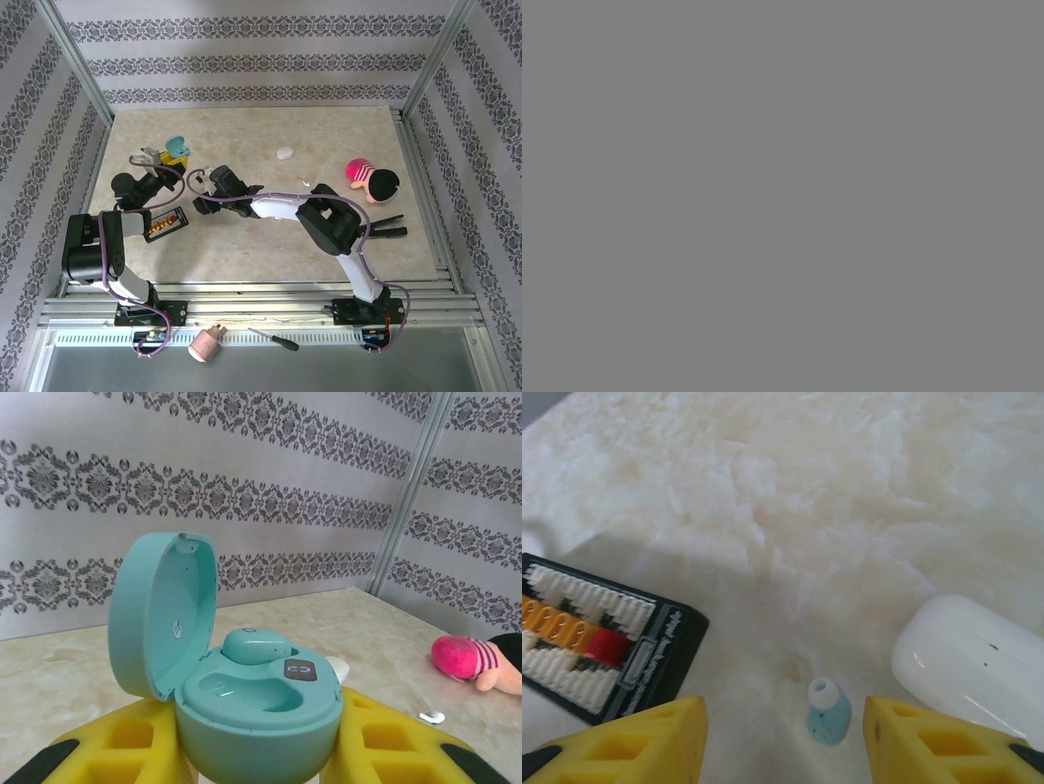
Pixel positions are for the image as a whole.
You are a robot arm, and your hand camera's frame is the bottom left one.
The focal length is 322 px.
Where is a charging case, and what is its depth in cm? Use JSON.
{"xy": [261, 719], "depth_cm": 6.1}
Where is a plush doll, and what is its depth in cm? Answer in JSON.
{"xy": [469, 659], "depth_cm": 52.0}
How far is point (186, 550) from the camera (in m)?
0.091
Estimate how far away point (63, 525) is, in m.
0.394
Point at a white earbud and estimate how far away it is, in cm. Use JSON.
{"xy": [432, 717], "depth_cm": 43.4}
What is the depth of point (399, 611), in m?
0.804
